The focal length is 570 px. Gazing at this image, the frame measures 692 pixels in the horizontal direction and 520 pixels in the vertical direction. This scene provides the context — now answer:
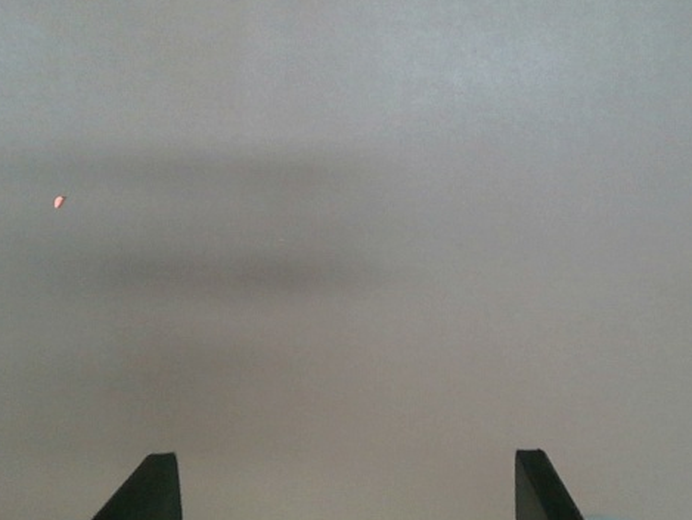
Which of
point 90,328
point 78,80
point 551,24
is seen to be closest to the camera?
point 551,24

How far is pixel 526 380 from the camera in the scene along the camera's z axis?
23.94 inches

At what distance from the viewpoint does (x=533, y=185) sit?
55.1 centimetres

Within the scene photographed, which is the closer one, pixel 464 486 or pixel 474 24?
pixel 474 24

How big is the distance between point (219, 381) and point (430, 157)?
32.5cm

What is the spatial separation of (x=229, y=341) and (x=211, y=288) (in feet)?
0.199

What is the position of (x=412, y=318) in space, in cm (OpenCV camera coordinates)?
(7.0, 6.1, 59.5)

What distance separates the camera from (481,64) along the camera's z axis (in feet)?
1.714

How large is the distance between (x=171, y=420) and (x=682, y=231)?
576 mm

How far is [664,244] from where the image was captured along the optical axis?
56.0 cm

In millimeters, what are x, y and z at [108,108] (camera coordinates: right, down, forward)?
(-224, -143, 552)

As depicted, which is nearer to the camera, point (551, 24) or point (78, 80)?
point (551, 24)

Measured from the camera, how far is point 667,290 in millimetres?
573

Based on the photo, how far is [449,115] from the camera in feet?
1.762

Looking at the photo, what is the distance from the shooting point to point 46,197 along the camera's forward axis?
57.9cm

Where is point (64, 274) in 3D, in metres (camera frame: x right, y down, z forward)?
(-0.286, 0.014, 0.600)

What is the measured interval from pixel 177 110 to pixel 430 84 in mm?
240

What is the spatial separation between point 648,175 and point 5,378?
702 millimetres

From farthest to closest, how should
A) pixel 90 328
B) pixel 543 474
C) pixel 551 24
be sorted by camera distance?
pixel 90 328 > pixel 551 24 > pixel 543 474

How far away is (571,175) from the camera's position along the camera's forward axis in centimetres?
54.6

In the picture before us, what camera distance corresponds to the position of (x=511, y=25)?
51.2 centimetres

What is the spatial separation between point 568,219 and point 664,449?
0.298 metres

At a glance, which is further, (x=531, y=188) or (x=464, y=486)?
(x=464, y=486)
